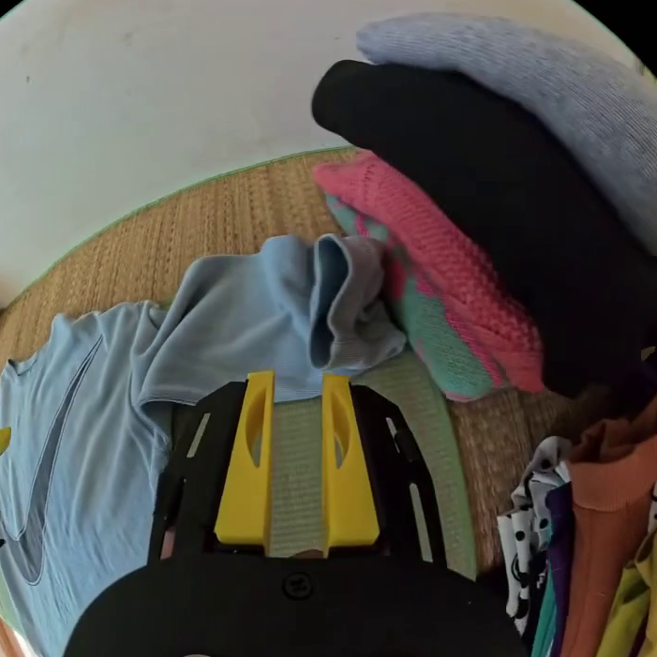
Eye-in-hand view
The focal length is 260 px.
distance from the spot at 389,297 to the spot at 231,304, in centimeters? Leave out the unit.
18.6
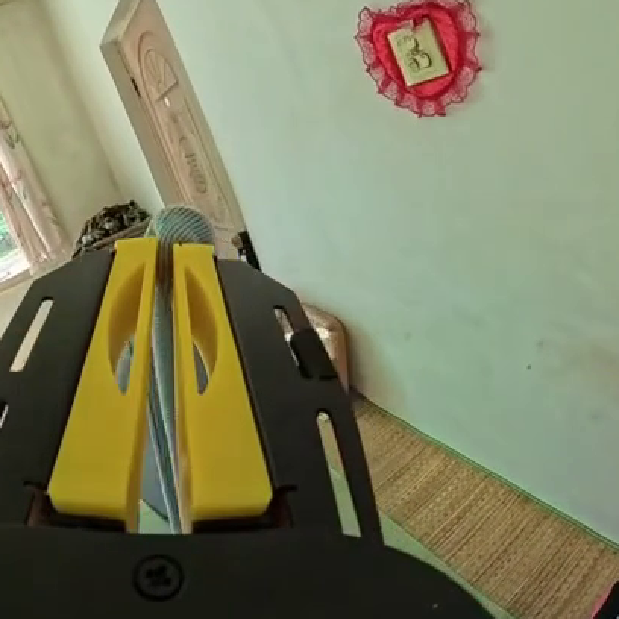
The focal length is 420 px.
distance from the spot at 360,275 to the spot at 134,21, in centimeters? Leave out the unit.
175.8
